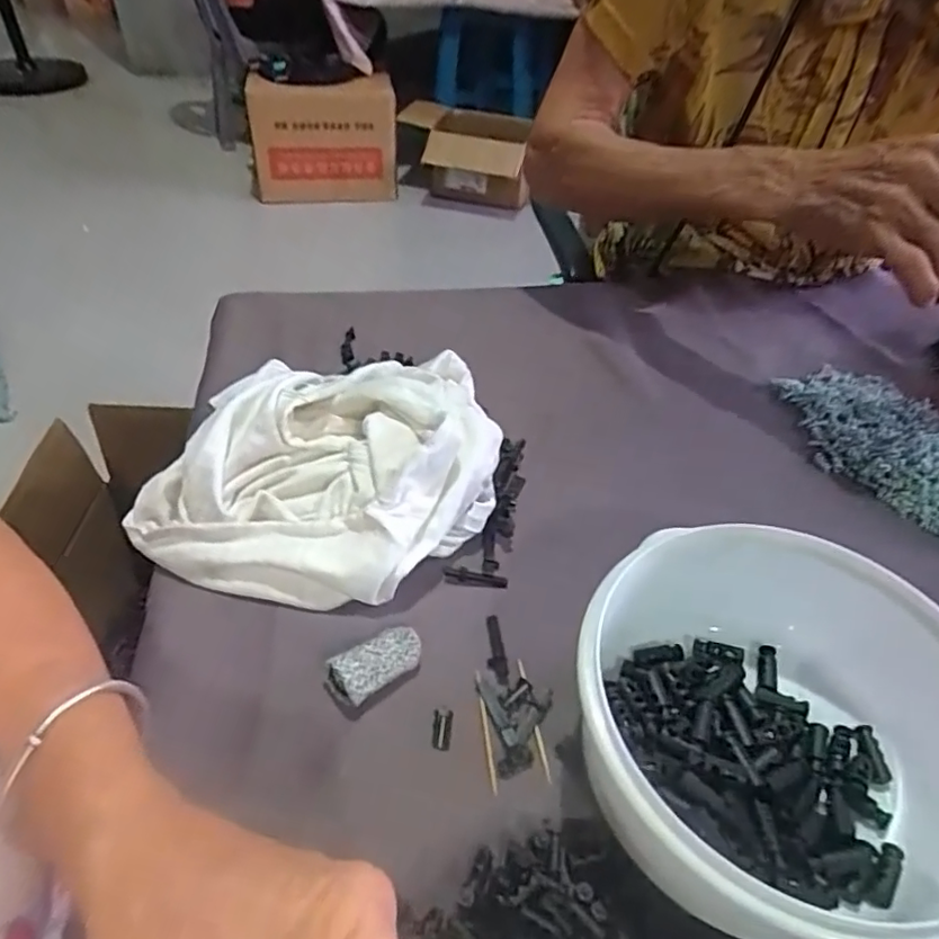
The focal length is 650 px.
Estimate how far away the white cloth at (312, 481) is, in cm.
38.9
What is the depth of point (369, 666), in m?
0.314
